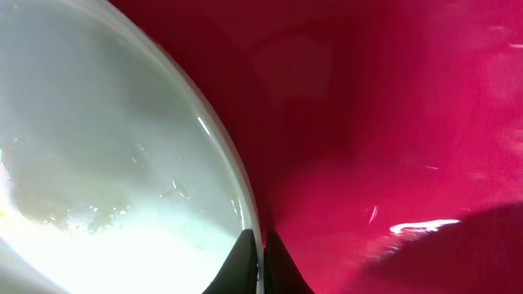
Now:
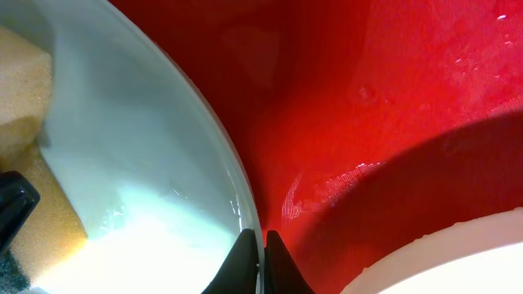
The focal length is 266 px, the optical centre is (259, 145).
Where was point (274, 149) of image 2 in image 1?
[308, 203]
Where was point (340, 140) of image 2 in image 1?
[377, 200]
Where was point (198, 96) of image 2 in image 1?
[234, 152]
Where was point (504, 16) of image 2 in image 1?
out of view
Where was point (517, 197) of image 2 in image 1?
out of view
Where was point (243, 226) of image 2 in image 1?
moved
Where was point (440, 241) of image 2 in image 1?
out of view
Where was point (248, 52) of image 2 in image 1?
[282, 113]
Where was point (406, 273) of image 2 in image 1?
out of view
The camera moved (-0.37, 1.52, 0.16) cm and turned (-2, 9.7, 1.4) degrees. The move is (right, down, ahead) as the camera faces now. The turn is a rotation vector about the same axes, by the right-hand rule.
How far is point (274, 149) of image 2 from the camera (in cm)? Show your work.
In image 1: (308, 203)
Lens distortion: small
Without the rotation = (308, 203) rotated by (2, -9.7, -1.4) degrees = (263, 192)
Disparity in y = 192 - 149 = 43 px
Pixels from centre = 192 - 145 = 47 px
Depth = (focal length × move down - pixels from centre × move ahead) / disparity = (266 × 1.52 - 47 × 0.16) / 43 = (404.32 - 7.52) / 43 = 396.8 / 43 = 9.2 cm
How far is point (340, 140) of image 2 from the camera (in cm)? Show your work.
In image 1: (377, 200)
Lens distortion: small
Without the rotation = (377, 200) rotated by (2, -9.7, -1.4) degrees = (327, 185)
Disparity in y = 185 - 140 = 45 px
Pixels from centre = 185 - 145 = 40 px
Depth = (focal length × move down - pixels from centre × move ahead) / disparity = (266 × 1.52 - 40 × 0.16) / 45 = (404.32 - 6.4) / 45 = 397.92 / 45 = 8.8 cm
